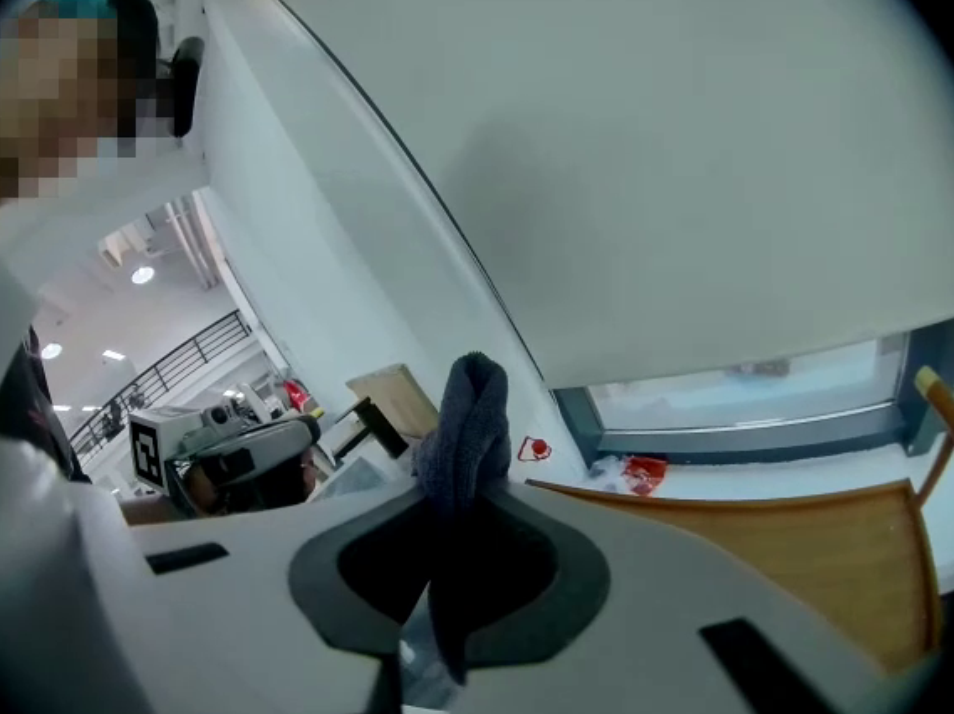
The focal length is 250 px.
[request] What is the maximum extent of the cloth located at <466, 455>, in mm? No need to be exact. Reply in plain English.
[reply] Physically, the cloth located at <466, 455> is about 61 millimetres in length.
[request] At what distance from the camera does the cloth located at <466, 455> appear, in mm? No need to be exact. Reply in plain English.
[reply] The camera sees the cloth located at <466, 455> at a depth of 87 millimetres.
